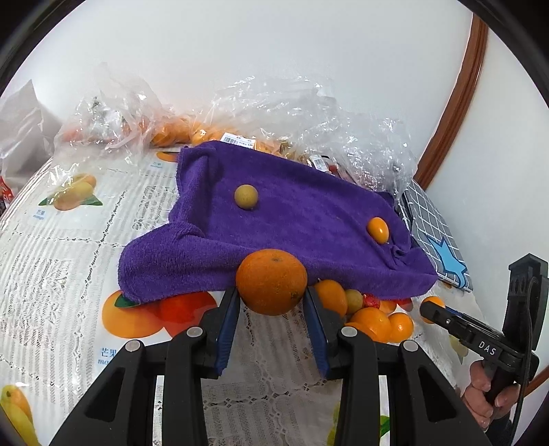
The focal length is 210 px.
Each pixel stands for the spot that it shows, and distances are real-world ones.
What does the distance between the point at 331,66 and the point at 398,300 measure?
0.485m

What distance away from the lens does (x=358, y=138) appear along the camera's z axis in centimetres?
38.9

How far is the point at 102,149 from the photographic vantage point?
0.632 ft

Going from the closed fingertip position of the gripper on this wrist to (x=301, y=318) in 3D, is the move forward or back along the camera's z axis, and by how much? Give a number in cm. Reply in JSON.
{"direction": "forward", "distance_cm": 3.2}

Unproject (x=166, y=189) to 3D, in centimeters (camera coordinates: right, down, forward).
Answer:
(-12.1, -5.6, 21.9)

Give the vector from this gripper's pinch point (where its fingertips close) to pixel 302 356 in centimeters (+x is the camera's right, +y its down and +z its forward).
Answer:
(2.4, 5.3, 0.6)

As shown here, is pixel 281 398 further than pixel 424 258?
No

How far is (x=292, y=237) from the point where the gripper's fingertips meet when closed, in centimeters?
10.5

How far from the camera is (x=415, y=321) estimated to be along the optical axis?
20.2cm

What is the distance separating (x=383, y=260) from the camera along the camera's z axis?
0.263 m

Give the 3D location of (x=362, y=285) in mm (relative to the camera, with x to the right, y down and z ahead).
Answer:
(86, 45, 182)

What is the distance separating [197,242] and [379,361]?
12.0cm

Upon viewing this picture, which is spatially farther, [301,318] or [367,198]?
[367,198]

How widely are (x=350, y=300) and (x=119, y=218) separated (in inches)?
8.77

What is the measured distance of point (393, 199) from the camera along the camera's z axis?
1.224 feet

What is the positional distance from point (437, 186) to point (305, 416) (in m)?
0.787

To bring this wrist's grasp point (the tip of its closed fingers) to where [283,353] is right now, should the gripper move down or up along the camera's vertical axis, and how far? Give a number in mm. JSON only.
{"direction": "down", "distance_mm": 48}

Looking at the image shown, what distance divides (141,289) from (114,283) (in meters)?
0.025

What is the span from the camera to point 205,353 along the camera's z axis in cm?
6.8

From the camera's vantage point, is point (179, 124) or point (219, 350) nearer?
point (219, 350)

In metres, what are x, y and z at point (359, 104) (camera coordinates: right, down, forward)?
(0.224, -0.338, 0.424)

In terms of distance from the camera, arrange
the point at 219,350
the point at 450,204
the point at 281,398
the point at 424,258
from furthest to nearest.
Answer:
the point at 450,204 > the point at 424,258 > the point at 281,398 > the point at 219,350

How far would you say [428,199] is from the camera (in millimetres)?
475

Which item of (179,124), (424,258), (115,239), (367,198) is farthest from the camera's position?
(367,198)

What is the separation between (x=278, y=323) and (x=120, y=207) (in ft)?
0.606

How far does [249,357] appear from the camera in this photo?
0.124m

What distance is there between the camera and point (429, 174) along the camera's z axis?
0.572 meters
